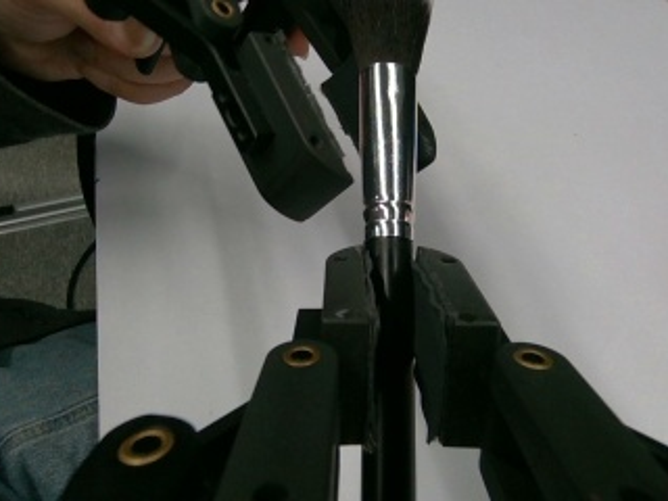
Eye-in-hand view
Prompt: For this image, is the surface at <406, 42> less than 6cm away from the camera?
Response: no

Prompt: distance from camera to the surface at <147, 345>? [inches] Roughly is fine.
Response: The surface at <147, 345> sits 8in from the camera.

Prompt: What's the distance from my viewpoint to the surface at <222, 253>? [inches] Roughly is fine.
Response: The depth of the surface at <222, 253> is 10in.

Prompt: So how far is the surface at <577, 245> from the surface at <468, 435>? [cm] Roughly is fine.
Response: Straight-line distance, the surface at <577, 245> to the surface at <468, 435>: 20cm.

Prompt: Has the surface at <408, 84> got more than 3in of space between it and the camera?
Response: yes

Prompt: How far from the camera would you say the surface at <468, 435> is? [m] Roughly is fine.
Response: Along the camera's viewing axis, the surface at <468, 435> is 0.07m out.

